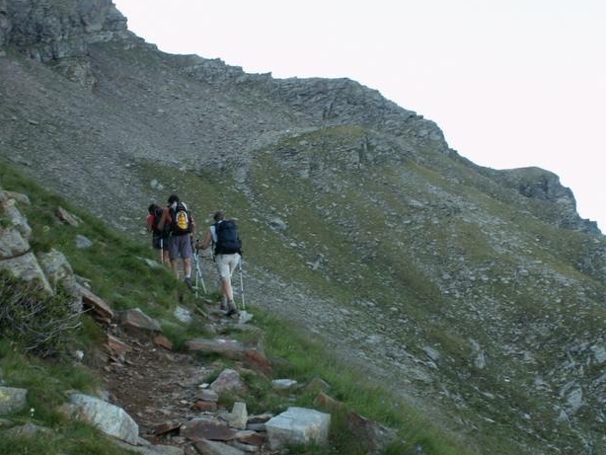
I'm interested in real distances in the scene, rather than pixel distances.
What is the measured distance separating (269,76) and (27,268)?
54144 mm

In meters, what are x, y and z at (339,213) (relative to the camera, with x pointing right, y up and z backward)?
(2.01, 0.77, -36.65)

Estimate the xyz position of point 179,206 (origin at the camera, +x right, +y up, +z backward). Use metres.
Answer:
(-3.36, 0.56, -17.82)

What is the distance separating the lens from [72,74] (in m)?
45.9

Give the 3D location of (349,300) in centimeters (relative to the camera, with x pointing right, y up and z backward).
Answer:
(201, -312, -2810)

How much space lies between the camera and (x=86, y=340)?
9.75m

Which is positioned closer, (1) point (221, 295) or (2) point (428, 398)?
(1) point (221, 295)

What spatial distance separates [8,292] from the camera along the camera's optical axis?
27.8 feet

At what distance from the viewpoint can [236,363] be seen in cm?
1078

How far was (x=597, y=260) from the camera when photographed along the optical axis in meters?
37.4

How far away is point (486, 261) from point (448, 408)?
13.6 metres

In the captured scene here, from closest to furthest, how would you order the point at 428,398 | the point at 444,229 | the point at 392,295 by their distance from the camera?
the point at 428,398 < the point at 392,295 < the point at 444,229

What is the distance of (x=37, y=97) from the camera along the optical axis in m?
39.2

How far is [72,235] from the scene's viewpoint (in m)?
15.3

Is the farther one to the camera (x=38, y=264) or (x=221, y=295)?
(x=221, y=295)

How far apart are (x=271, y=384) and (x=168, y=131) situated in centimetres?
3624

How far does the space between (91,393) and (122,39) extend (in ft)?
177

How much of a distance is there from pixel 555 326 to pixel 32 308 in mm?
24845

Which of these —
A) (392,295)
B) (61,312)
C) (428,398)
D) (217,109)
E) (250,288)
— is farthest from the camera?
(217,109)

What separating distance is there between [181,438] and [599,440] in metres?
19.2

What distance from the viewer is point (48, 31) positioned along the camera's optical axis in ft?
157

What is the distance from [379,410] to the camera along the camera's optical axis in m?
10.2

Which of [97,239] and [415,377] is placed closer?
[97,239]
